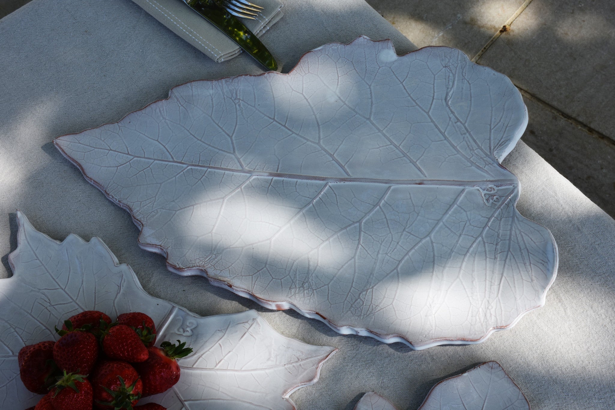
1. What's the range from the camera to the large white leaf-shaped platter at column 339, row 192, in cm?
44.6 centimetres.
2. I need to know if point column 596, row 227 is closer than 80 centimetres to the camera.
Yes.
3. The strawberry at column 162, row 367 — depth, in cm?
38.9 centimetres.
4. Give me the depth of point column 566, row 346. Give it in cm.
43.0 centimetres.
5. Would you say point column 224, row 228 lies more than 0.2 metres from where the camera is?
Yes.
